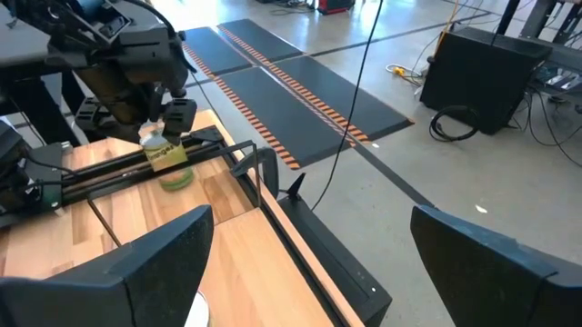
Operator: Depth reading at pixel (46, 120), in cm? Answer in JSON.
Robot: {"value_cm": 81.5}
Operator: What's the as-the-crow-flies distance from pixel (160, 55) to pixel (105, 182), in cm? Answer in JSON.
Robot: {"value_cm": 34.3}
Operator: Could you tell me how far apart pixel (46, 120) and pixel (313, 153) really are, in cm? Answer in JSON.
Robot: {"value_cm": 139.7}
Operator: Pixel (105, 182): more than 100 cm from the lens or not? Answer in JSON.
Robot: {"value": false}
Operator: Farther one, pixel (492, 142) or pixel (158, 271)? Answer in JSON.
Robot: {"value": "pixel (492, 142)"}
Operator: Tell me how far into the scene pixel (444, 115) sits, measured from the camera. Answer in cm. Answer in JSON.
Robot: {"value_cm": 223.3}
